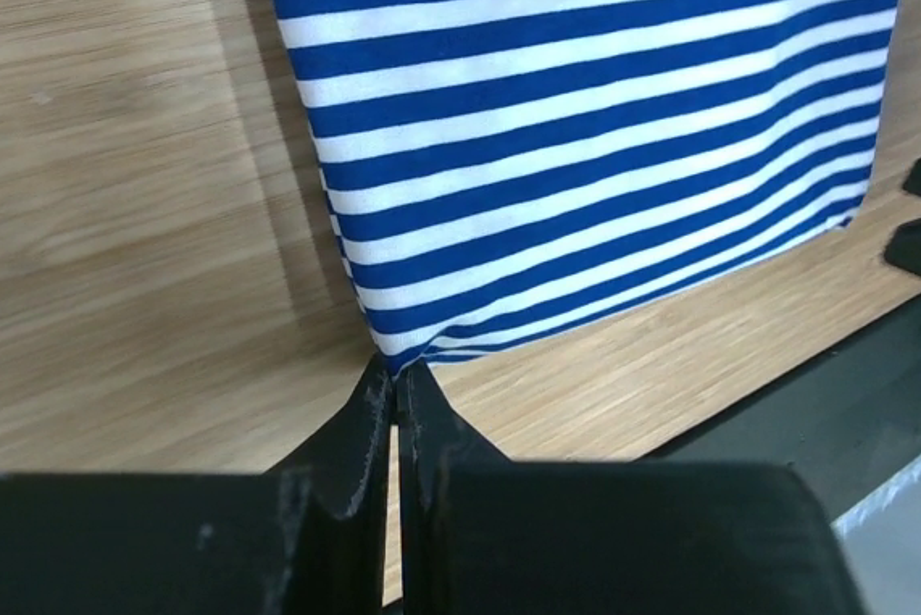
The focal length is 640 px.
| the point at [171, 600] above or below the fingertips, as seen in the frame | below |
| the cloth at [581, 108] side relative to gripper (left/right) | right |
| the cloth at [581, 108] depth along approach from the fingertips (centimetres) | 3.6 |
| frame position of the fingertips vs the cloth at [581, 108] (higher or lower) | lower |
